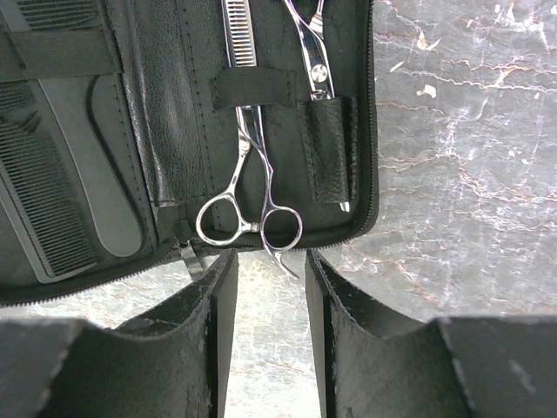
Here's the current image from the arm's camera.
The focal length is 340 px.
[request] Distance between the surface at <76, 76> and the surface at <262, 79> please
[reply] Roughly 8.8 cm in a straight line.
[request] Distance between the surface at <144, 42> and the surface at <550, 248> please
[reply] Roughly 26.9 cm in a straight line.
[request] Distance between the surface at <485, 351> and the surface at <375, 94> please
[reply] Roughly 17.1 cm in a straight line.
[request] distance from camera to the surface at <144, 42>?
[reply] About 16.5 cm.
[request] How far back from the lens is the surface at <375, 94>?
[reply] Around 18.3 cm.
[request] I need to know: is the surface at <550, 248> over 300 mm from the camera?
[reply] No
